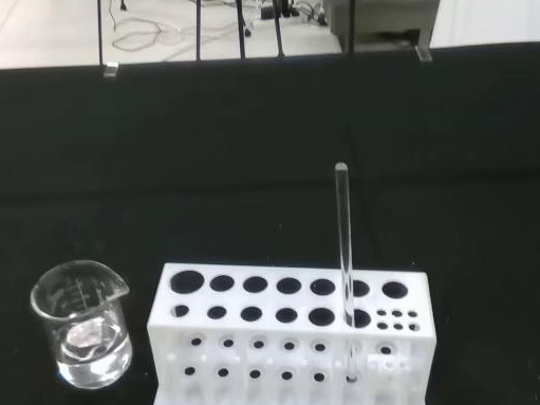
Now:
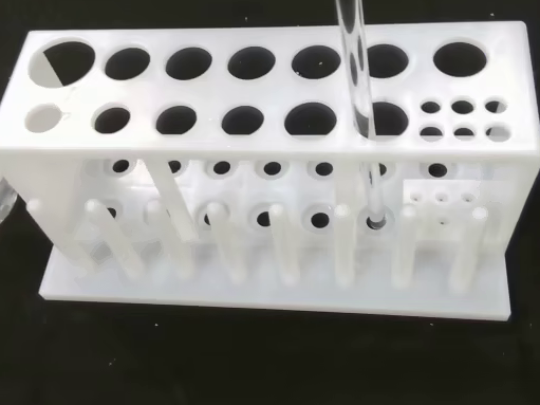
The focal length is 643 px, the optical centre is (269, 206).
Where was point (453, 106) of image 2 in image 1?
[392, 313]
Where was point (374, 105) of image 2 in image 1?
[354, 310]
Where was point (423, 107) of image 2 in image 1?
[377, 312]
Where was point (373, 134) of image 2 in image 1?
[354, 325]
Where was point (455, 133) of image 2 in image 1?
[394, 326]
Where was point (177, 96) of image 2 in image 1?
[250, 301]
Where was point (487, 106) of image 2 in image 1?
[408, 313]
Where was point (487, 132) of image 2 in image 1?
[409, 327]
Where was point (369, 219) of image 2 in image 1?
[348, 377]
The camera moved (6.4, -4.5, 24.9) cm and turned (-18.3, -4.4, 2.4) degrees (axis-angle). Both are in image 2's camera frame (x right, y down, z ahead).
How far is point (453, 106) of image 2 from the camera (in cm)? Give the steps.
In image 1: (392, 313)
Lens distortion: small
Corrected for the turn = (392, 313) rotated by (18.3, 4.4, -2.4) degrees = (444, 99)
Shift in x = 444 - 453 = -9 px, too small to triangulate
Depth by eye ~ 25.9 cm
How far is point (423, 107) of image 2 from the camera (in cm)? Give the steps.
In image 1: (377, 312)
Lens distortion: small
Corrected for the turn = (377, 312) rotated by (18.3, 4.4, -2.4) degrees = (429, 99)
Shift in y = 99 - 107 = -8 px, too small to triangulate
Depth by eye ~ 26.2 cm
